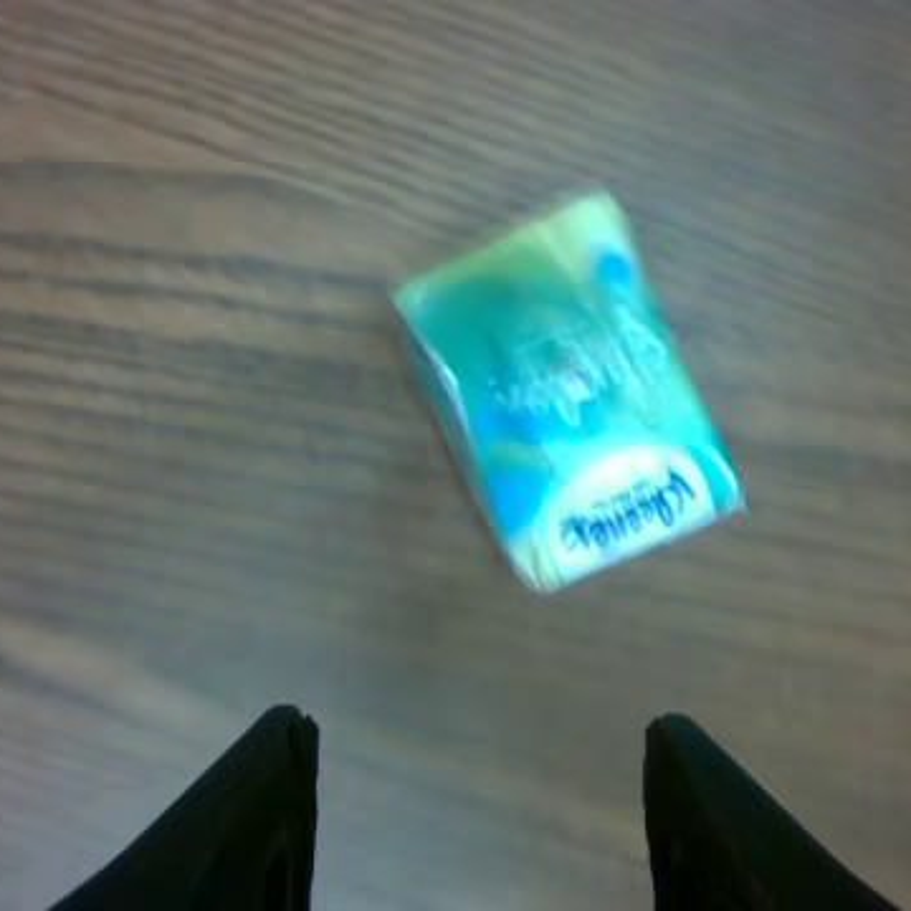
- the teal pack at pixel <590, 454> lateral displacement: right 1.8 centimeters
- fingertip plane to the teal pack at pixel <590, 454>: 8.0 centimeters
